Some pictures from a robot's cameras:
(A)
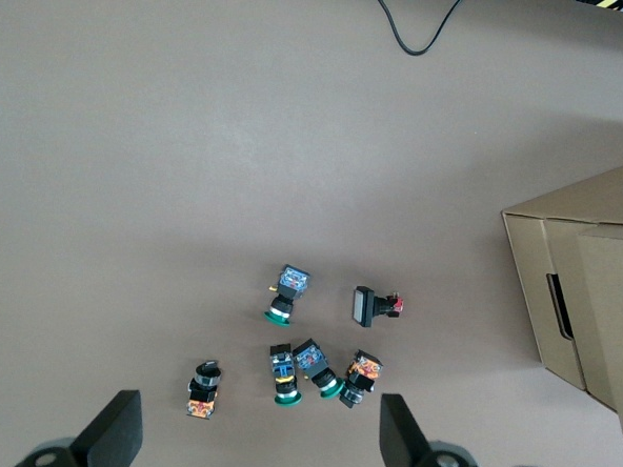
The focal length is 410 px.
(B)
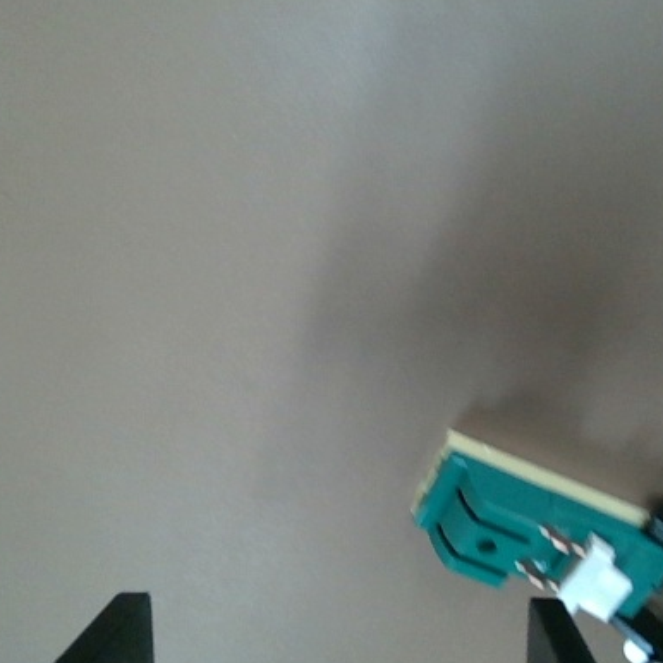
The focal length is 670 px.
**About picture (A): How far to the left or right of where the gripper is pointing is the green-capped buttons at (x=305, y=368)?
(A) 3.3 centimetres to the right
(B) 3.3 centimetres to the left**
(A)

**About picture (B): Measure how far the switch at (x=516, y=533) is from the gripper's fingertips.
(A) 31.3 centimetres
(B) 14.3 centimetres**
(B)

